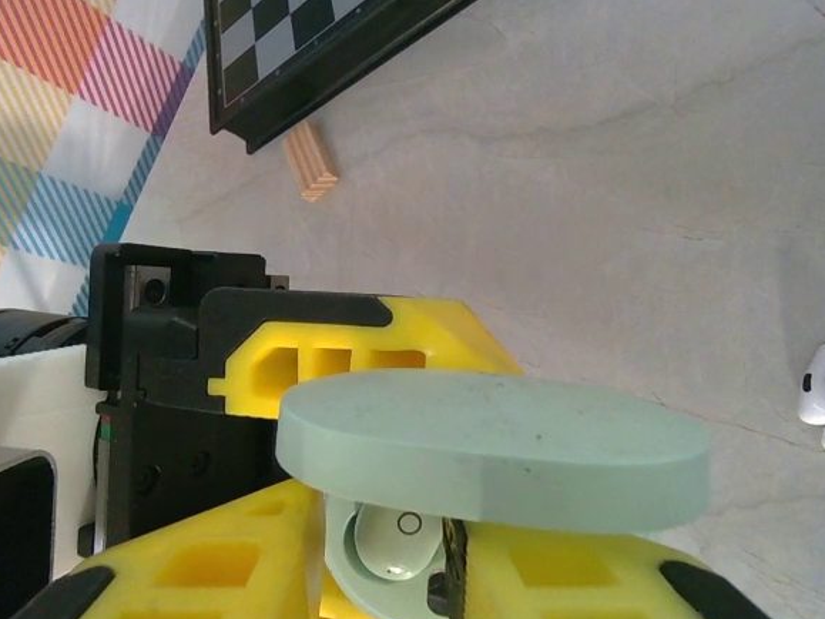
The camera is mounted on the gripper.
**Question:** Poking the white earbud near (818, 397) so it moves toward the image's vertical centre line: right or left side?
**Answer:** right

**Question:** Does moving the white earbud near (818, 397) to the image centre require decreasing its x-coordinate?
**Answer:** yes

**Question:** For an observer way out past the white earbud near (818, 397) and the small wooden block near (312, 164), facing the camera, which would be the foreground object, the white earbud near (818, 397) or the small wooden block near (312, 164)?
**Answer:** the small wooden block

